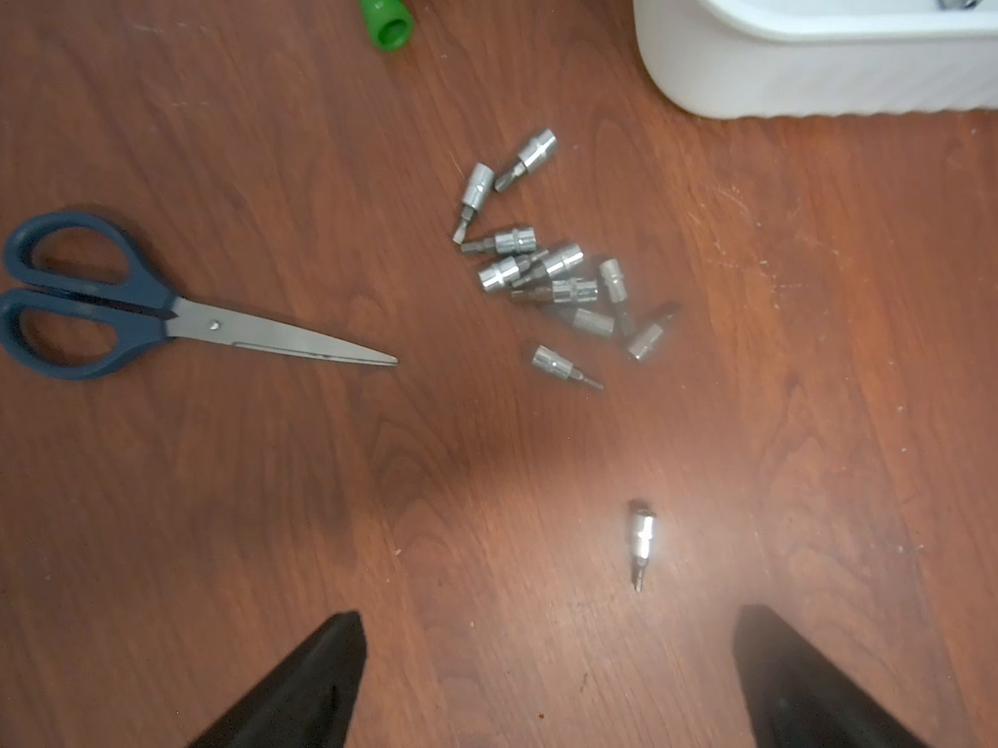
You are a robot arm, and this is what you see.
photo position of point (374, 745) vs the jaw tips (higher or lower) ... lower
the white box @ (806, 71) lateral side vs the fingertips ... right
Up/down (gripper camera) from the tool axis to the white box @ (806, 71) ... up
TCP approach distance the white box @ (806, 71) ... 12.7cm
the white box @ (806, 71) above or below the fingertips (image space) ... above
